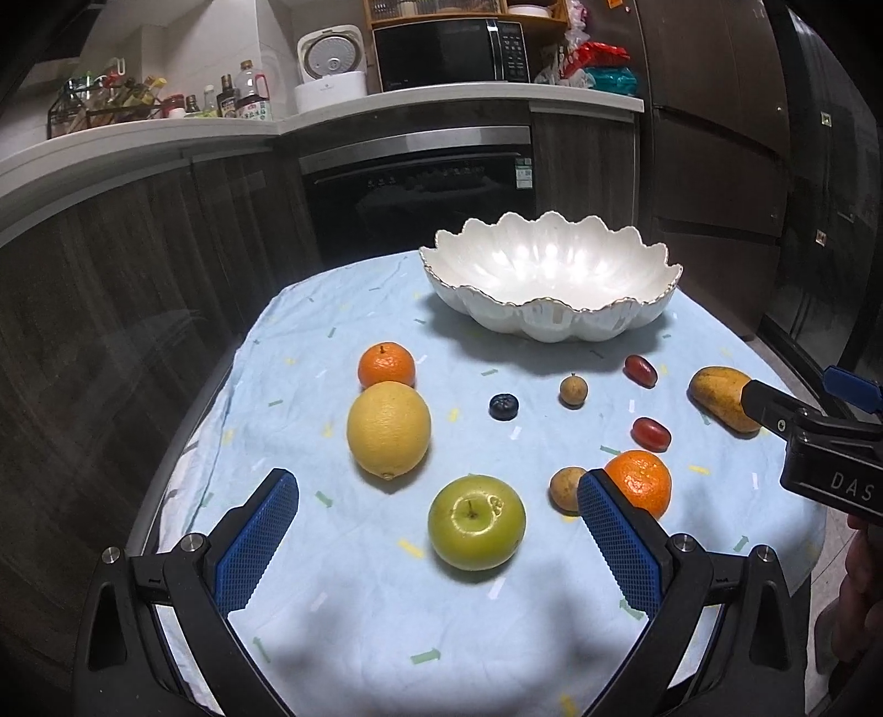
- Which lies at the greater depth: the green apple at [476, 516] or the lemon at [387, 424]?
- the lemon
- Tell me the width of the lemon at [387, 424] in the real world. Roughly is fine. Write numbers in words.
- two inches
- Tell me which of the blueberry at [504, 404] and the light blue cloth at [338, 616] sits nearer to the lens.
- the light blue cloth
